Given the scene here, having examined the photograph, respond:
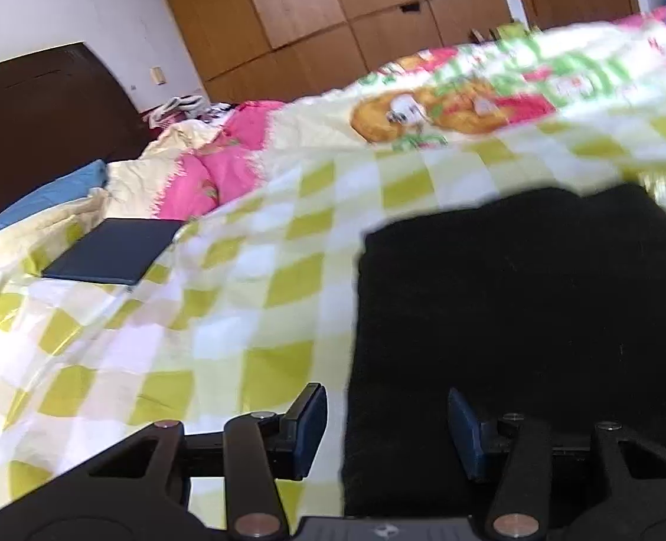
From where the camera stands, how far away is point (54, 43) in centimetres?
109.8

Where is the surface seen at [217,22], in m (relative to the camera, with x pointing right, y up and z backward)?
(-0.627, 1.275, -1.962)

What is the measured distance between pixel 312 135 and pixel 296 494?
724 millimetres

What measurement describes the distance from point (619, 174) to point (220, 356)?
0.363 m

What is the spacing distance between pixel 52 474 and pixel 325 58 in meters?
2.172

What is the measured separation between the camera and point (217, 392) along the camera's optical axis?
0.297 meters

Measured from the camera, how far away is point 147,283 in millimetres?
492

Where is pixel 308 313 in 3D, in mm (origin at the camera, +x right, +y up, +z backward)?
(-19, -32, -332)

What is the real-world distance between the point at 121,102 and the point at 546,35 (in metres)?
1.250

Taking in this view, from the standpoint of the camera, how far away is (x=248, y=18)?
1949mm

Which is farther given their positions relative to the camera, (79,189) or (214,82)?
(214,82)

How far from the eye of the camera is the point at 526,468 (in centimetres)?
7.3

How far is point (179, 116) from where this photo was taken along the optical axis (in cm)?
144.4

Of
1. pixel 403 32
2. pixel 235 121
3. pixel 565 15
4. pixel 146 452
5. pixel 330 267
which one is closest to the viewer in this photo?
pixel 146 452

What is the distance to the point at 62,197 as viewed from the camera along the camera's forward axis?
0.658 metres

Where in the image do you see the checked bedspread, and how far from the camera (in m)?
[241,296], 0.393 m

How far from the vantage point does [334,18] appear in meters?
1.936

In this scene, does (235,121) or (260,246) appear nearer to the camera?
(260,246)
